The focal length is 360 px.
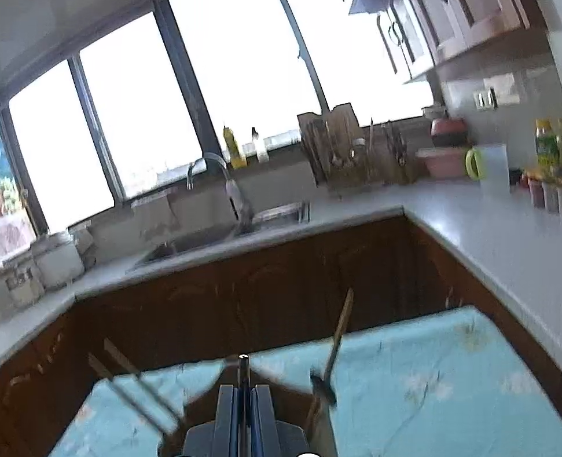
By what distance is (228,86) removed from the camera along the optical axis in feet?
6.182

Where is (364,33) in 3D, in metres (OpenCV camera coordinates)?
(0.486, -1.108, 1.754)

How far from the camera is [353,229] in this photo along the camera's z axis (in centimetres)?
125.9

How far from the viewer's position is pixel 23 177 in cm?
200.9

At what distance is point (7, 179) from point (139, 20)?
135.0cm

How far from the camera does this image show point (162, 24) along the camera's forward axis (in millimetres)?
1801

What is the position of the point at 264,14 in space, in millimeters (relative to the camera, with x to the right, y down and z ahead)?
(-55, -1237, 1780)

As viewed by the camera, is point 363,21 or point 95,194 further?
point 95,194

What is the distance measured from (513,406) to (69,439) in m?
0.713

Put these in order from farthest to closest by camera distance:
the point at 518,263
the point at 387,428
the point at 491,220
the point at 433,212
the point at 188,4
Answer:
1. the point at 188,4
2. the point at 433,212
3. the point at 491,220
4. the point at 518,263
5. the point at 387,428

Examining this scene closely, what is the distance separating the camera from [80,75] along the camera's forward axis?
74.10 inches

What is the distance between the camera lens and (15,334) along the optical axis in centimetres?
109.2

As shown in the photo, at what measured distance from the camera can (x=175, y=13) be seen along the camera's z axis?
1.793 m

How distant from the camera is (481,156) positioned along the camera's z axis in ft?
3.391

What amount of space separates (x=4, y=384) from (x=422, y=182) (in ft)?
6.150

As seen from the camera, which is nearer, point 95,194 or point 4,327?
point 4,327

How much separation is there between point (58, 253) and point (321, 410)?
1.860 m

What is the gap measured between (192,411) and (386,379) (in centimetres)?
29.4

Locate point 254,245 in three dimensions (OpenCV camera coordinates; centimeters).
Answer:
(-9.7, 6.3, 130.0)

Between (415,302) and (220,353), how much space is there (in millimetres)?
834

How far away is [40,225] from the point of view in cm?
207.7

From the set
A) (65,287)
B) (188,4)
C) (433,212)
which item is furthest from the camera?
(188,4)

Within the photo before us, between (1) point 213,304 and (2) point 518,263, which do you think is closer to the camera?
(2) point 518,263
